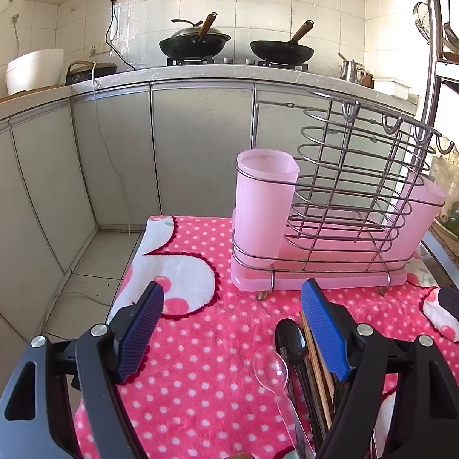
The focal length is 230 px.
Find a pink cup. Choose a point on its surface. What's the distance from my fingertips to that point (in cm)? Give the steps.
Where the fingertips would meet: pixel (231, 283), depth ≈ 13.1 cm
Pink cup: pixel (264, 204), depth ≈ 21.7 cm
Forward = object depth − fingertip depth = 21.7 − 13.1 = 8.6 cm
Right of the fingertips ≈ 3.0 cm
Down from the fingertips ≈ -5.2 cm
Straight-line distance = √(forward² + right² + down²) = √(8.6² + 3.0² + (-5.2)²) = 10.5 cm
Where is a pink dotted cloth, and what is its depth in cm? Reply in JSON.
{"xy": [197, 403], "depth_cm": 17.0}
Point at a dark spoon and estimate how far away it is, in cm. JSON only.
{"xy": [289, 335], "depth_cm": 23.1}
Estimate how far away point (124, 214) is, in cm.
105.7
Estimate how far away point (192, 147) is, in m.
0.879
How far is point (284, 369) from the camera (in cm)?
20.2
